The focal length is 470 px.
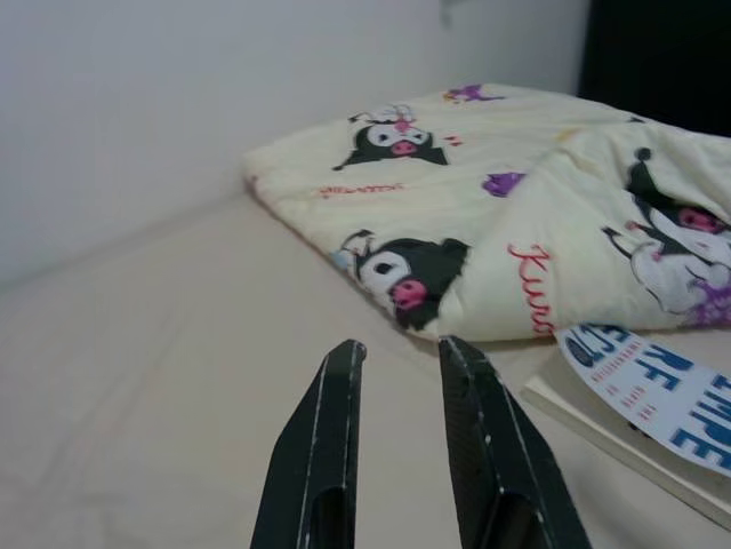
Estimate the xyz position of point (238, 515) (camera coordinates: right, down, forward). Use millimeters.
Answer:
(-117, 220, 425)

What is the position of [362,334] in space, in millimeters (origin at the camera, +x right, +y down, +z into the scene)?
(-6, 77, 595)

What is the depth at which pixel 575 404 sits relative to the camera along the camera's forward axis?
46.0cm

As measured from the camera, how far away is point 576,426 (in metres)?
0.45

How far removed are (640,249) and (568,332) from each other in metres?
0.13

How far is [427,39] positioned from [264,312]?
0.76 meters

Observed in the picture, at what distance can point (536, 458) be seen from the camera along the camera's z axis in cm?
7.1

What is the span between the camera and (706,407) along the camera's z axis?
0.43 meters

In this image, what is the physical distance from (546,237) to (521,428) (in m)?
0.50

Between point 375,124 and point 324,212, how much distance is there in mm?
287

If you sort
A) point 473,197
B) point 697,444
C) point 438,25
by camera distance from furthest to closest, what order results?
point 438,25 → point 473,197 → point 697,444

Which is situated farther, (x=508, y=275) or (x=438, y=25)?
(x=438, y=25)

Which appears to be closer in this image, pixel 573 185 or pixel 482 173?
pixel 573 185

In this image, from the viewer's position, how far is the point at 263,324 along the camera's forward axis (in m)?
0.63

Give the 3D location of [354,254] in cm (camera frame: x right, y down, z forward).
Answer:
(-1.8, -2.7, 66.1)

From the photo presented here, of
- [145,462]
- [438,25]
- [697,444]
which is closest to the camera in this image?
[697,444]

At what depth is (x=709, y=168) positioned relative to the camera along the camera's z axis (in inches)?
21.20

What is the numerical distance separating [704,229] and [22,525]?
0.77 metres

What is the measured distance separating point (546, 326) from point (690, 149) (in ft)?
0.93

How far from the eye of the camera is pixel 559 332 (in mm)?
475

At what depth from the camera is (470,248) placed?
610 millimetres

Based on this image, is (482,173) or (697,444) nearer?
(697,444)

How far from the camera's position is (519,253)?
20.60 inches
